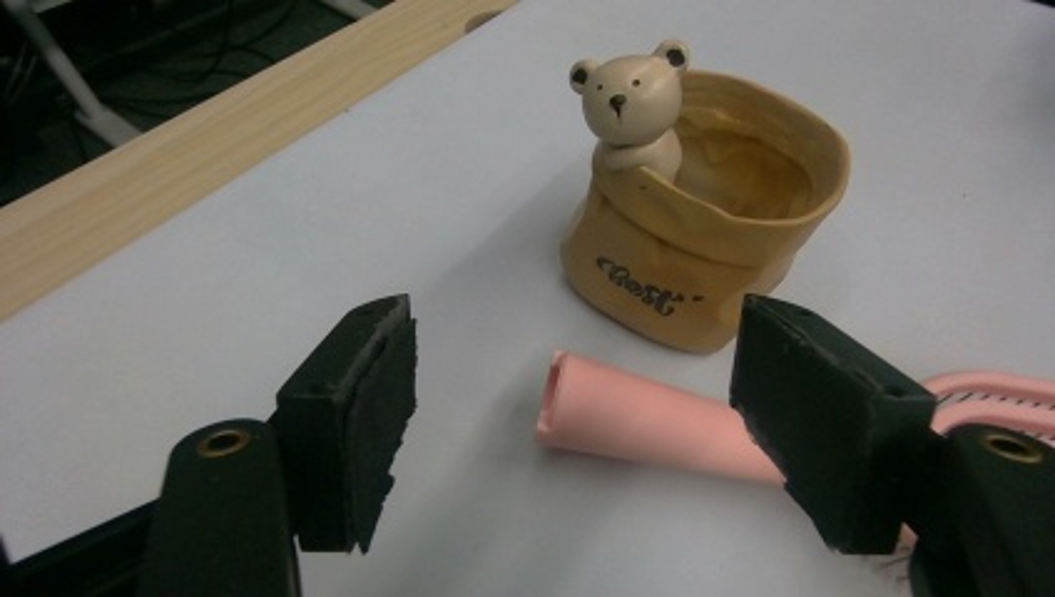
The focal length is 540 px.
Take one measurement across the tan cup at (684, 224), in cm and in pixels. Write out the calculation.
True span ≈ 9.6 cm
Edge pixels: (617, 319), (777, 97)
Span in pixels = √((777 - 617)² + (319 - 97)²) = 274 px
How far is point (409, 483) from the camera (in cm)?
18.3
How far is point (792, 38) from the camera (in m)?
0.35
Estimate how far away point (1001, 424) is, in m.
0.17
